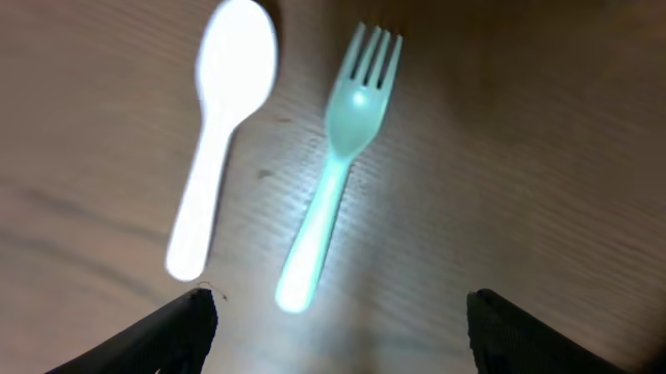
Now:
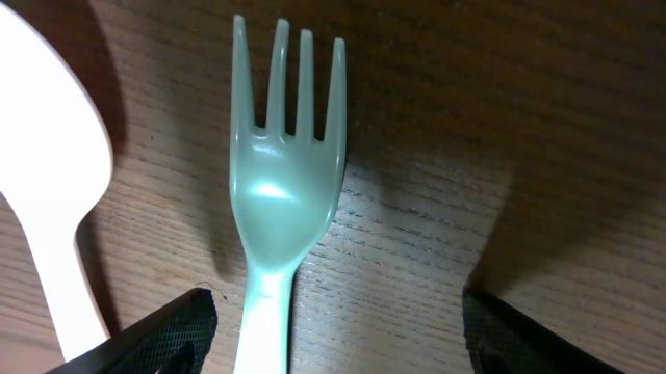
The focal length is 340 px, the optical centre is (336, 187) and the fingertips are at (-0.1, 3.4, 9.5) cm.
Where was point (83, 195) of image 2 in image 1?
[247, 104]
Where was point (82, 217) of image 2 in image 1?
[242, 118]
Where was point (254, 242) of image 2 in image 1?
[337, 138]
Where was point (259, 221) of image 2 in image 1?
[339, 126]
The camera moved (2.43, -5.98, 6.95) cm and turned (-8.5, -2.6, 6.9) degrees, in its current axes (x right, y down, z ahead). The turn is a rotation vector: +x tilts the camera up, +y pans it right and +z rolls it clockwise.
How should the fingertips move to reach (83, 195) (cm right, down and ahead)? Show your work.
Same point in image 1: (247, 104)
Lens distortion: small
Corrected for the turn = (247, 104) rotated by (8.5, 2.6, -6.9) degrees = (247, 61)
Parallax in x = 247 - 83 = 164 px
Pixels from centre = 247 - 336 = -89 px
Depth = (focal length * move right - pixels from centre * move ahead) / parallax = (340 * 2.43 - (-89) * 6.95) / 164 = (826.2 - (-618.55)) / 164 = 1444.75 / 164 = 8.8 cm
Right of the camera = (x - centre x) * depth / focal length = (83 - 336) * 8.8 / 340 = -6.5 cm
Down from the camera = (y - centre y) * depth / focal length = (195 - 187) * 8.8 / 340 = 0.2 cm
Offset = (right, down, depth) - fingertips = (-6.5, 0.2, 8.8) - (-0.1, 3.4, 9.5) = (-6.4, -3.2, -0.7) cm
Between the fingers? no
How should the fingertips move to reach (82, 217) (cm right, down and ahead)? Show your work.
Same point in image 1: (242, 118)
Lens distortion: small
Corrected for the turn = (242, 118) rotated by (8.5, 2.6, -6.9) degrees = (244, 76)
Parallax in x = 244 - 82 = 162 px
Pixels from centre = 244 - 336 = -92 px
Depth = (focal length * move right - pixels from centre * move ahead) / parallax = (340 * 2.43 - (-92) * 6.95) / 162 = (826.2 - (-639.4)) / 162 = 1465.6 / 162 = 9.0 cm
Right of the camera = (x - centre x) * depth / focal length = (82 - 336) * 9.0 / 340 = -6.7 cm
Down from the camera = (y - centre y) * depth / focal length = (217 - 187) * 9.0 / 340 = 0.8 cm
Offset = (right, down, depth) - fingertips = (-6.7, 0.8, 9.0) - (-0.1, 3.4, 9.5) = (-6.6, -2.6, -0.5) cm
Between the fingers? no
